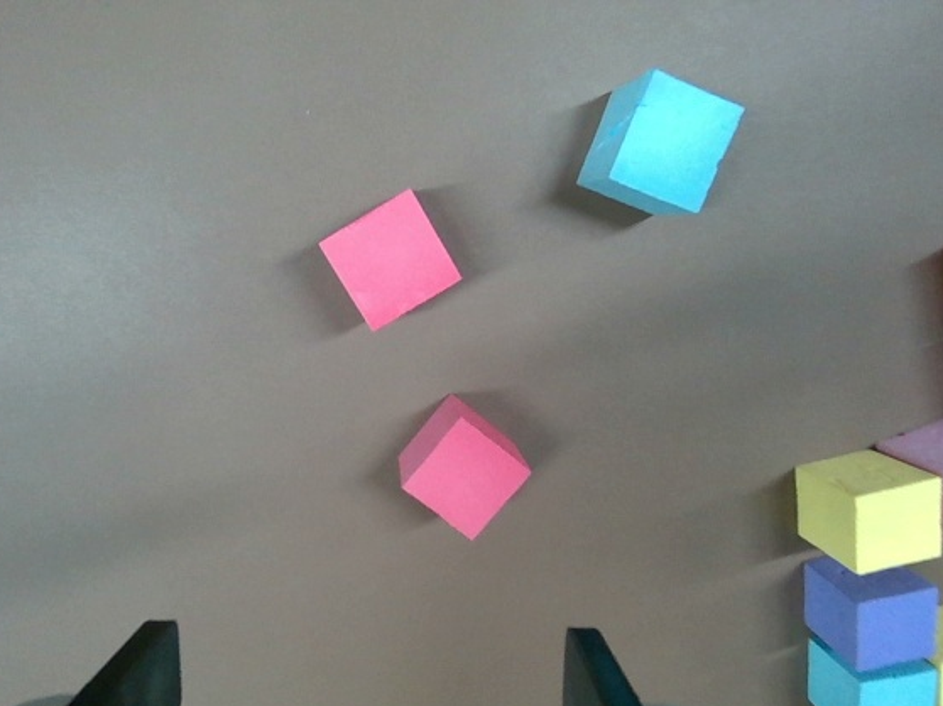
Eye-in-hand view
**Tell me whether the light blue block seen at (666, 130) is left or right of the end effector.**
Right

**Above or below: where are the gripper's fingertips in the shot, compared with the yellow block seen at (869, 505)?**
Below

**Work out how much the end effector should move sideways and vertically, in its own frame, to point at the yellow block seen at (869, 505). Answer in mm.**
Right: 314 millimetres / down: 24 millimetres

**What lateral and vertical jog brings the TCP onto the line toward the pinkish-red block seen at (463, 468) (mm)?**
Right: 41 millimetres / up: 6 millimetres

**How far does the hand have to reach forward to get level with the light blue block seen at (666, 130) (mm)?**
About 220 millimetres

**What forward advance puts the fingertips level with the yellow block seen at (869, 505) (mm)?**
About 269 millimetres

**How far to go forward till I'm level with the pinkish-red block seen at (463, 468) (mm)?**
About 247 millimetres

